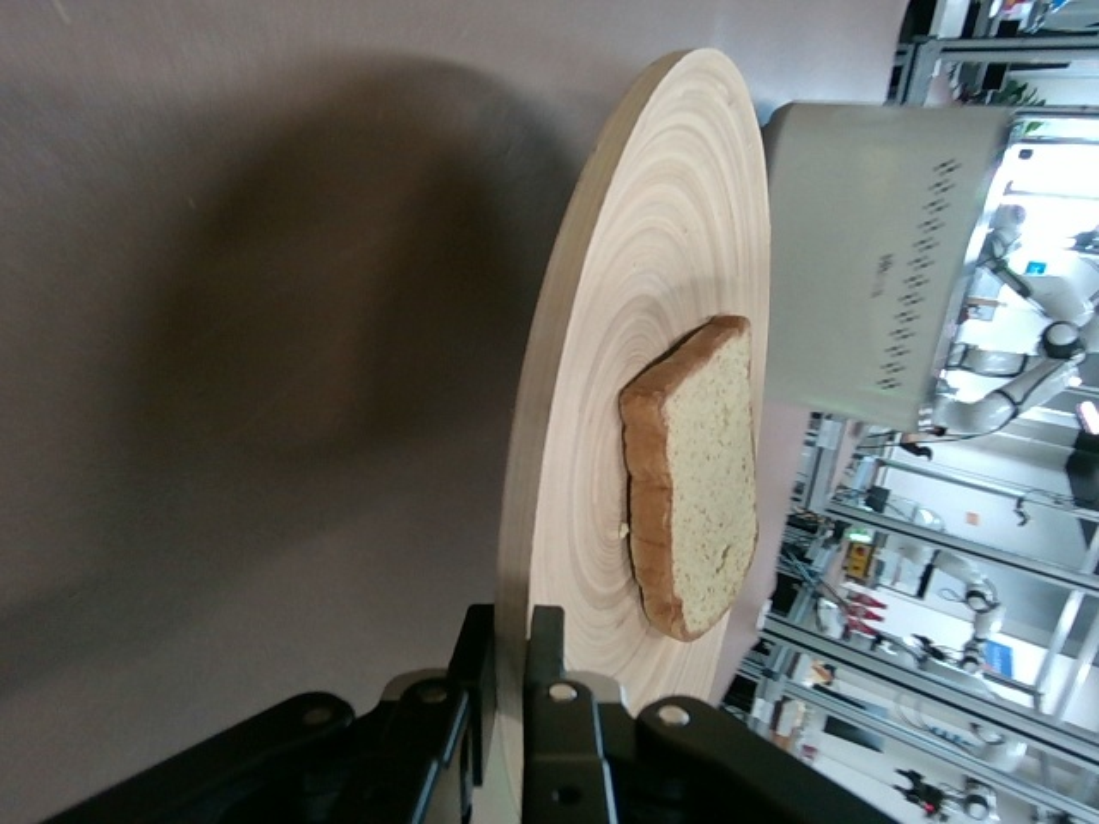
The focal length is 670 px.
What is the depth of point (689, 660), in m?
0.331
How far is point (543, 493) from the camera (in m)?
0.146
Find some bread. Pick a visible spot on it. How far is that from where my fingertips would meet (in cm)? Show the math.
Where the fingertips would meet: pixel (513, 671), depth ≈ 16.4 cm
Bread: pixel (684, 411), depth ≈ 25.0 cm
Forward = object depth − fingertip depth = 25.0 − 16.4 = 8.6 cm
Right of the fingertips ≈ 5.9 cm
Down from the fingertips ≈ -6.5 cm
Total distance = √(forward² + right² + down²) = √(8.6² + 5.9² + (-6.5)²) = 12.3 cm
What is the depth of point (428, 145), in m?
0.227
